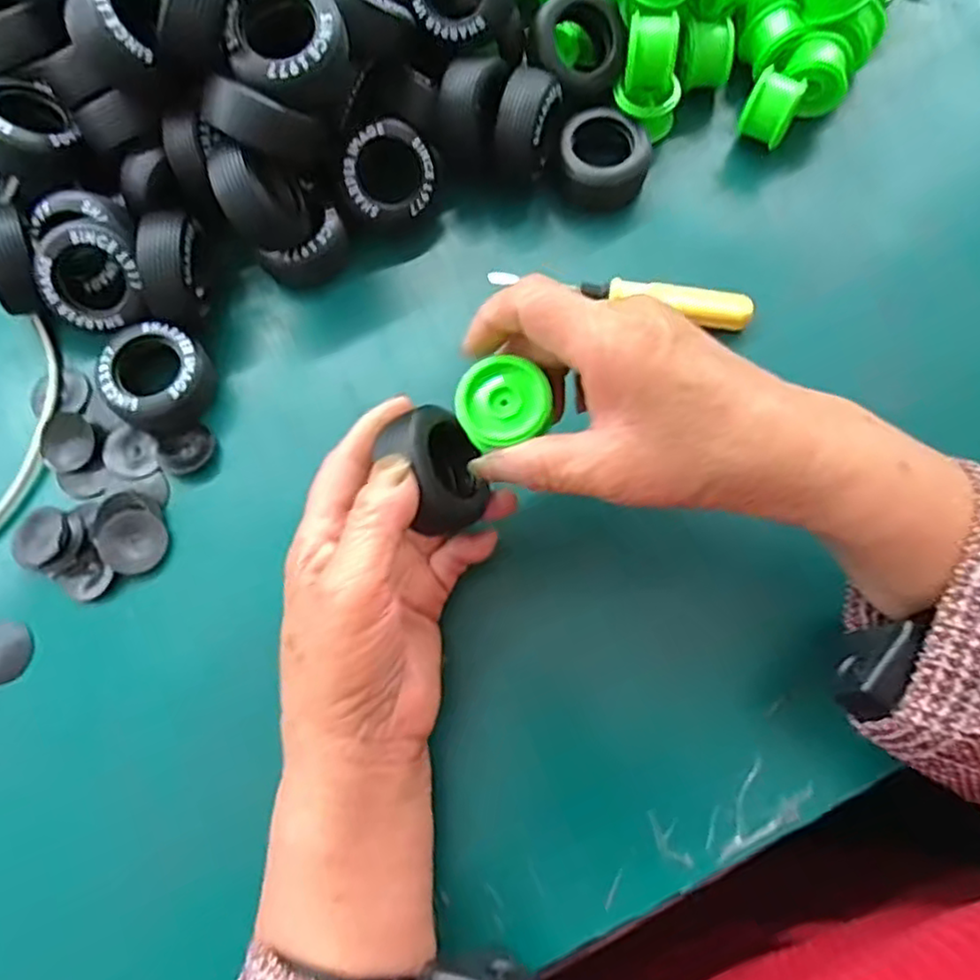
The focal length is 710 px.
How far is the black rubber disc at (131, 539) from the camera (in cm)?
32.0
